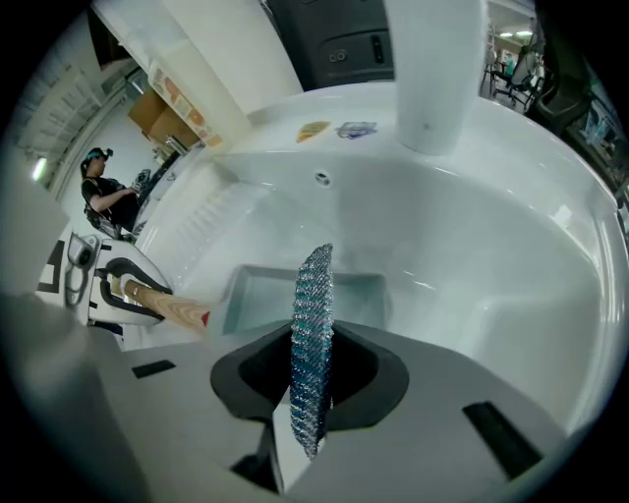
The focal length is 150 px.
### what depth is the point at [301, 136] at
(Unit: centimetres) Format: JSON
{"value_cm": 14.7}

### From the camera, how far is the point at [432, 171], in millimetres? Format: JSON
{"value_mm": 77}

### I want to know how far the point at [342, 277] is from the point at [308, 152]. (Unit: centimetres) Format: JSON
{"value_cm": 15.6}

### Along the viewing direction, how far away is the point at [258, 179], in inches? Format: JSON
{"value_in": 8.9}

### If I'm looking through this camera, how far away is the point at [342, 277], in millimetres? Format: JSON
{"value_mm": 198}

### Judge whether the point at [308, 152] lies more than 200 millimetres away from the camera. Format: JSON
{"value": false}

